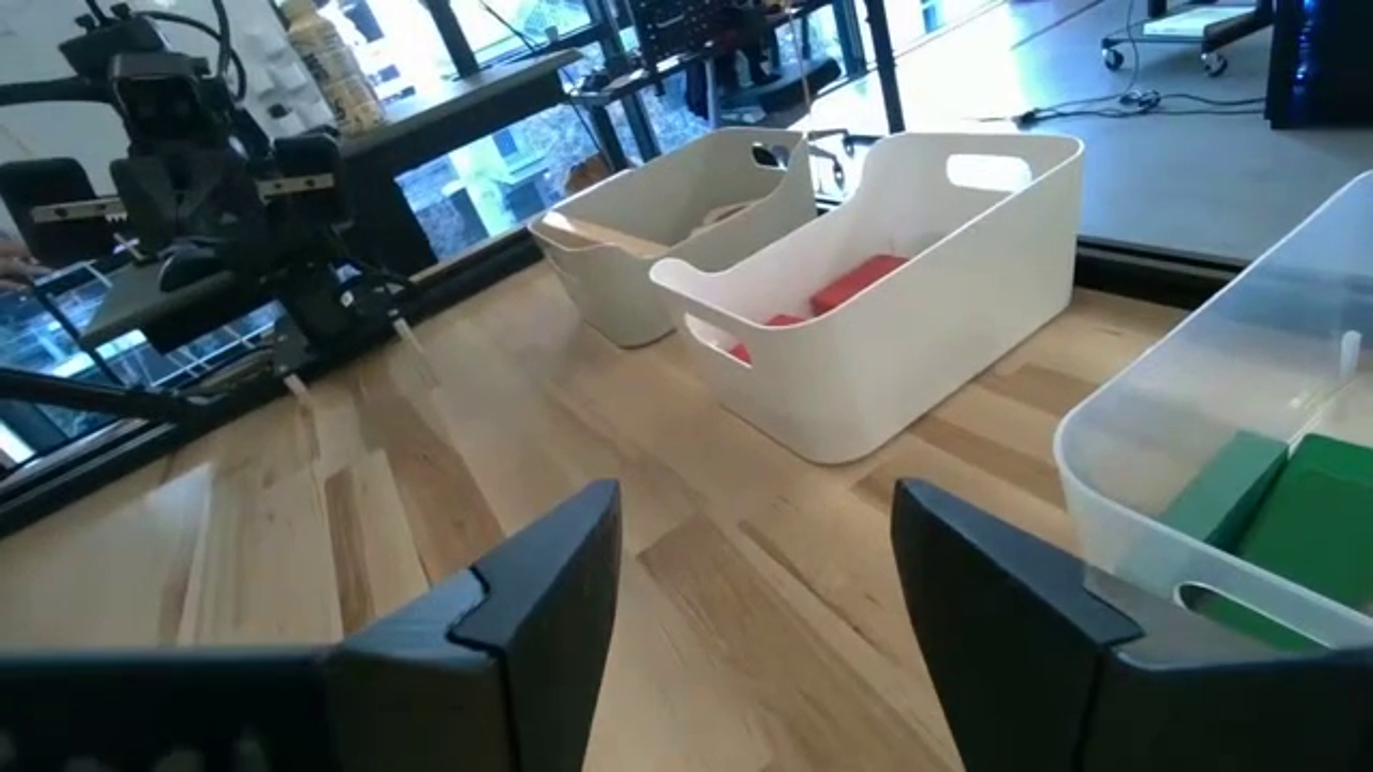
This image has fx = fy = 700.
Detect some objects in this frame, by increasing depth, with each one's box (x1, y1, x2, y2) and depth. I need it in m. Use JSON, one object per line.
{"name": "green block", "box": [1201, 435, 1373, 650], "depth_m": 0.203}
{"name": "green block", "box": [1158, 431, 1287, 551], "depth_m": 0.215}
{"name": "translucent plastic bin", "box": [1055, 174, 1373, 645], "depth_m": 0.233}
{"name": "white plastic bin", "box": [650, 133, 1081, 463], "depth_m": 0.304}
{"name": "red block", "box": [811, 255, 907, 315], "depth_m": 0.447}
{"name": "wooden block", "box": [543, 212, 669, 257], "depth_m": 0.537}
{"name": "white plastic bin", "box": [530, 129, 815, 347], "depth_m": 0.631}
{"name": "plastic bottle", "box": [281, 0, 386, 135], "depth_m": 1.024}
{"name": "office chair", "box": [706, 0, 880, 189], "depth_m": 3.618}

